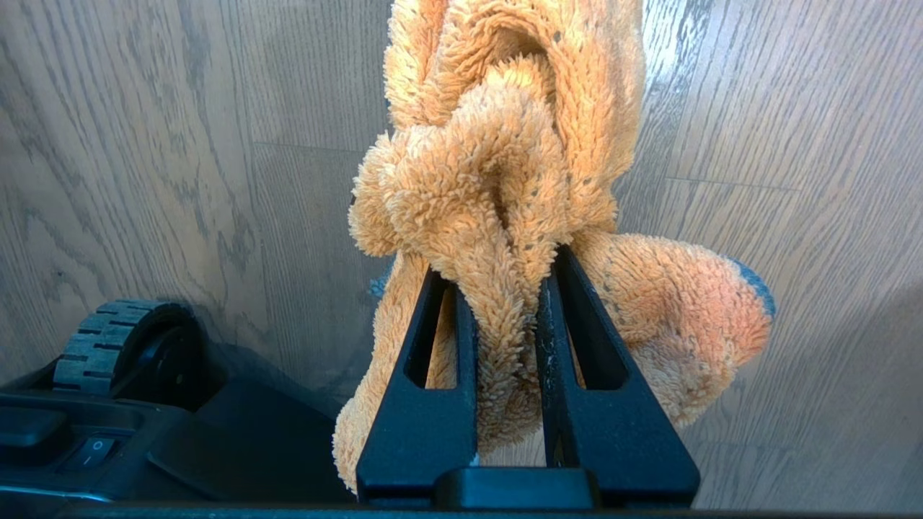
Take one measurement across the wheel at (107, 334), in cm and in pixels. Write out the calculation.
Actual size ≈ 6.0 cm
Opposite edges: (90, 315), (134, 364)
Size in the image = sqrt((134 - 90)^2 + (364 - 315)^2) = 66 px
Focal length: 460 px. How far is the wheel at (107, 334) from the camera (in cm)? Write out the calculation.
Depth = focal length * actual size / size in the image = 460 * 6.0 / 66 = 41.8 cm
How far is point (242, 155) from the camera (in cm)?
43.2
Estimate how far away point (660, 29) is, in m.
0.380
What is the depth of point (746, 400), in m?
0.535
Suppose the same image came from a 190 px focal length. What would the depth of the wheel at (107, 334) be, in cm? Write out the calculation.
Depth = focal length * actual size / size in the image = 190 * 6.0 / 66 = 17.3 cm
